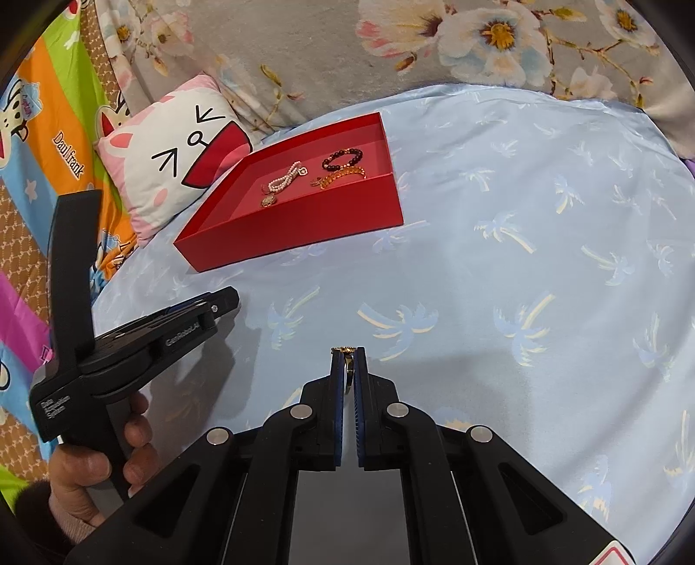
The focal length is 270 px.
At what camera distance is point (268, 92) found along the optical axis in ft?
1.58

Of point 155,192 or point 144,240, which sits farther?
point 144,240

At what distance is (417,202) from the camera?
0.24 m

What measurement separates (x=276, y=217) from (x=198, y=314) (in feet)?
0.41

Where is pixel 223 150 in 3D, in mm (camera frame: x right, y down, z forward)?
(-276, -312, 486)

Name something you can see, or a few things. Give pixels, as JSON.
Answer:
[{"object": "gold ring", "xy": [346, 350]}]

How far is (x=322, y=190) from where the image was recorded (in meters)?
0.20

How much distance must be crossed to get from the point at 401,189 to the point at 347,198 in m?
0.09

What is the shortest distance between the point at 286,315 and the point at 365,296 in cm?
6.0

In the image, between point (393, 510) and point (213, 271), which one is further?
point (213, 271)

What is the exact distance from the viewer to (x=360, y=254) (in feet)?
0.71

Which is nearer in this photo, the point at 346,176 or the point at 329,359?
the point at 329,359

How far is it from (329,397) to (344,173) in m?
0.30

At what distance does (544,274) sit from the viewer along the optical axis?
0.15 metres

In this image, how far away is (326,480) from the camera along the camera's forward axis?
4.48 inches

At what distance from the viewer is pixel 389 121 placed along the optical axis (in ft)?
1.28

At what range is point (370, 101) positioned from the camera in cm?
44.4

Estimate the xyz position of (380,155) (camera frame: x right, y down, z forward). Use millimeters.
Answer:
(43, -187, 333)
